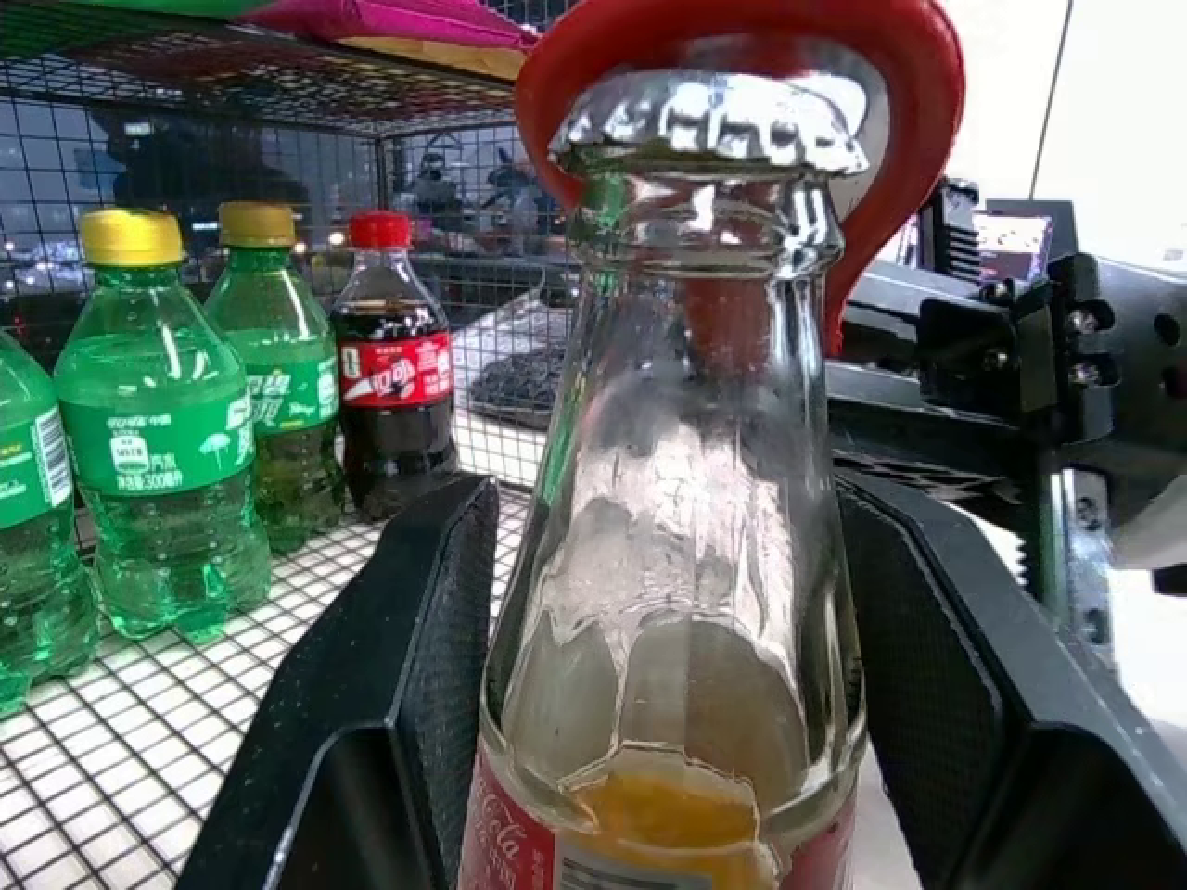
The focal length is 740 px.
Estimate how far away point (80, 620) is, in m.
0.270
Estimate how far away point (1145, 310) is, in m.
0.132
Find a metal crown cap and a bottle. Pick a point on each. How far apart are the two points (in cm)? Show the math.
Metal crown cap: pixel (698, 112), depth ≈ 6.9 cm
Bottle: pixel (151, 384), depth ≈ 26.1 cm
Offset in the image plane ≈ 17.1 cm
Depth offset = 26.1 - 6.9 = 19.2 cm
Straight-line distance = √(offset in the image plane² + depth offset²) = √(17.1² + 19.2²) = 25.7 cm
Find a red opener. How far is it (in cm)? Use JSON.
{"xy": [904, 38], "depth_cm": 7.0}
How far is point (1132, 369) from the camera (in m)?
0.129
